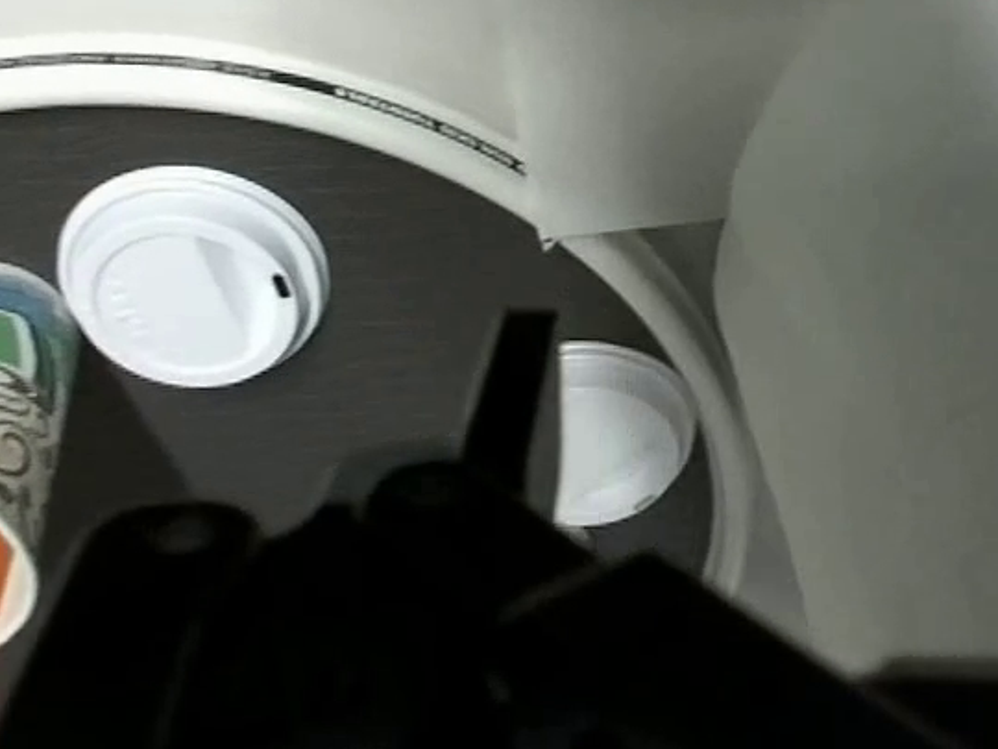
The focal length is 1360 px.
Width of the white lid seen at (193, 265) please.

around 8.9 centimeters

